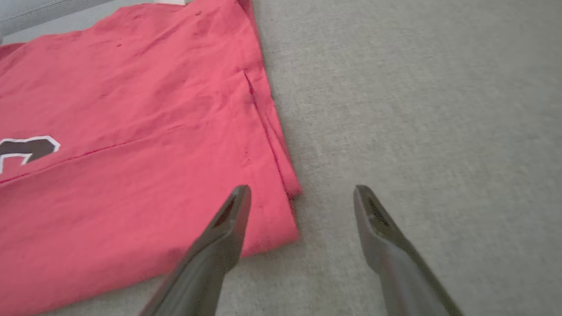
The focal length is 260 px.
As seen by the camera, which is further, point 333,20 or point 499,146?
point 333,20

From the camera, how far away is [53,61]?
0.751ft

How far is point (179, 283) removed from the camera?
0.066 metres

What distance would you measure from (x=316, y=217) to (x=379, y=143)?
0.055m

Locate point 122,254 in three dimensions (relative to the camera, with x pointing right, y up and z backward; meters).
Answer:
(-0.075, -0.046, -0.126)

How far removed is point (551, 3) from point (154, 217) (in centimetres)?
31.9

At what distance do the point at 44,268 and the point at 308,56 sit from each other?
0.194 meters

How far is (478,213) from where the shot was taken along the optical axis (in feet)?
0.379

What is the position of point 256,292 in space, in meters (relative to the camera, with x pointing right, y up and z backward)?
(-0.011, -0.061, -0.116)

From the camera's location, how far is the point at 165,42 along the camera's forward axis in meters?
0.213

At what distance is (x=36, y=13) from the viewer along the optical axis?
46.3 cm

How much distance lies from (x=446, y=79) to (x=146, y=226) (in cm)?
19.1

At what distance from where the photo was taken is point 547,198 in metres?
0.113

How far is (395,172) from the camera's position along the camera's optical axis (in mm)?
132

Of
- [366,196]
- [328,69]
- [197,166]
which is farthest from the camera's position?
[328,69]

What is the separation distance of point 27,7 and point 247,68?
0.543 metres

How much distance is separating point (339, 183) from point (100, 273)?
123 millimetres

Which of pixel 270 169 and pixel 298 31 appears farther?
pixel 298 31

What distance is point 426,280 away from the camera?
6.2 centimetres

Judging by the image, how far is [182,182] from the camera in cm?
14.2

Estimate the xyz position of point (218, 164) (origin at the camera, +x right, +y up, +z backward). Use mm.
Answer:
(-33, -4, -143)

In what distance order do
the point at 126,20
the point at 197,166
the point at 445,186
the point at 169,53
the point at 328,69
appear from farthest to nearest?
the point at 126,20 > the point at 169,53 > the point at 328,69 > the point at 197,166 > the point at 445,186

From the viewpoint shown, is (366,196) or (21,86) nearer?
(366,196)
